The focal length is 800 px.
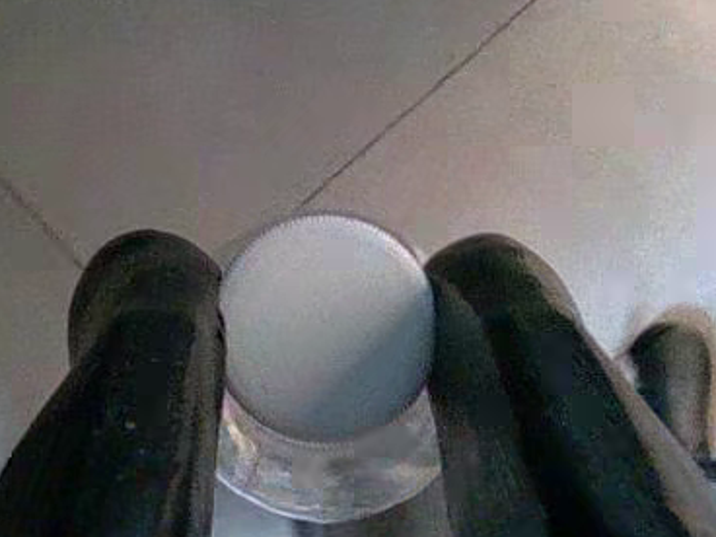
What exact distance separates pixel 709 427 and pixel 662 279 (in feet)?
0.44

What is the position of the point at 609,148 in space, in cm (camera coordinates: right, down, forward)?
(20.3, -9.8, 66.3)

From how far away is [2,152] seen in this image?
629 mm

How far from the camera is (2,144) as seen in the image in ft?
2.06

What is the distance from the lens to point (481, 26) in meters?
0.64

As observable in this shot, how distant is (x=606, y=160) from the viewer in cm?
66.4

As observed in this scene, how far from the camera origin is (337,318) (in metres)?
0.10

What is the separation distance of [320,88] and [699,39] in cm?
30.7

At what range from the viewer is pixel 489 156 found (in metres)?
0.66

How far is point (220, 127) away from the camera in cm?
63.9

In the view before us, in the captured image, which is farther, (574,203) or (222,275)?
(574,203)

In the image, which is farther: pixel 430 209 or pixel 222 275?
pixel 430 209

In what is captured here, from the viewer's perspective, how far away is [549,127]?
25.83 inches

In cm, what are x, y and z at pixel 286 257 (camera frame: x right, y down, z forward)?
(-0.9, -0.1, 9.6)

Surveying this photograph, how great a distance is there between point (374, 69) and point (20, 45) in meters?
0.29

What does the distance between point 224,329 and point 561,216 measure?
605 mm

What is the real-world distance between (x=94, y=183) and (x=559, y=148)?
386mm

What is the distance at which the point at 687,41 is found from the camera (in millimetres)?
657

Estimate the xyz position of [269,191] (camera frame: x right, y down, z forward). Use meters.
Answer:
(-0.075, -0.065, 0.652)

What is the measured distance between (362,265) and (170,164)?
22.64 inches

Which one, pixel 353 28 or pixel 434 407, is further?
pixel 353 28
